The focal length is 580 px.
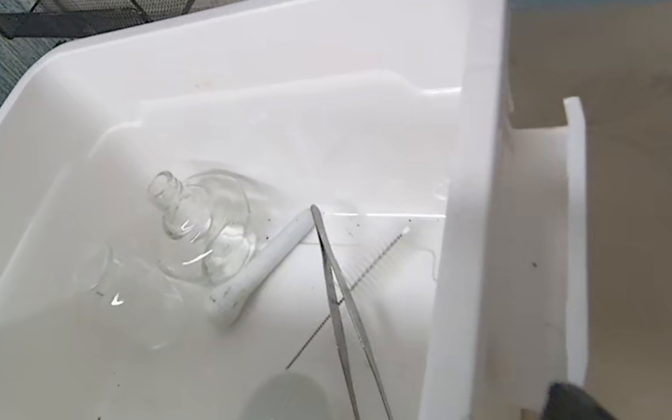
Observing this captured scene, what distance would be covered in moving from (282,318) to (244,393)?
0.160 ft

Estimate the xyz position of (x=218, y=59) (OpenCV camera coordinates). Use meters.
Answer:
(-0.072, -0.086, 0.340)

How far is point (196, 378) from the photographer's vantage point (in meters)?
0.410

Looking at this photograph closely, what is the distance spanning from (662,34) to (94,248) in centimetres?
40.7

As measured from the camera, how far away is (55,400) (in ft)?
1.286

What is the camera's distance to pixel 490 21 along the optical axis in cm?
22.4

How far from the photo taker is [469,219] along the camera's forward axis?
0.189 meters

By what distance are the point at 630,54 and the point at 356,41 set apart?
20.6 cm

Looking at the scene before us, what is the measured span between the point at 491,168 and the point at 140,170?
1.039ft

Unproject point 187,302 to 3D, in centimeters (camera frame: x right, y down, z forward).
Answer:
(-11.1, 6.0, 43.5)

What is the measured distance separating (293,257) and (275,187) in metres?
0.050

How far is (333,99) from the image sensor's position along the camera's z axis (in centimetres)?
34.2

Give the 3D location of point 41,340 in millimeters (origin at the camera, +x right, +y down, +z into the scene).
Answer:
(-194, 79, 382)

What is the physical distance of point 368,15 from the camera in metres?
0.286

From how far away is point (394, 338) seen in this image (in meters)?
0.369

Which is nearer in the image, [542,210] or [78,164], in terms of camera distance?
[542,210]

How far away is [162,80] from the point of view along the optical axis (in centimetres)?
36.9

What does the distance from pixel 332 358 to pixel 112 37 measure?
0.767 ft

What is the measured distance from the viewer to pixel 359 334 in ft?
1.238
